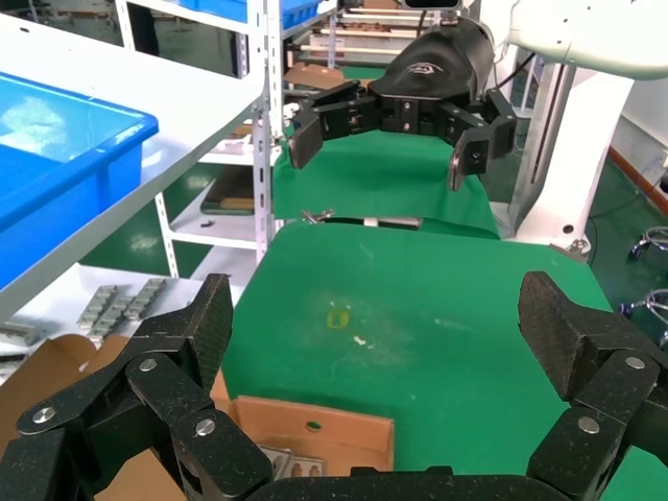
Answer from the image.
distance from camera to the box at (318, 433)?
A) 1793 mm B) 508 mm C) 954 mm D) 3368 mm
B

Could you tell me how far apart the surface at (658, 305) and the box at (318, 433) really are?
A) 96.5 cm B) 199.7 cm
B

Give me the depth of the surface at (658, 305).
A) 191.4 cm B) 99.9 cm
A

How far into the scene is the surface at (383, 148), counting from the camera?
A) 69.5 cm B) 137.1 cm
B

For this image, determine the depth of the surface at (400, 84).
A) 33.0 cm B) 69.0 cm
A

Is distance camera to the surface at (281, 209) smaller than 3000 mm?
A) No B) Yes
B

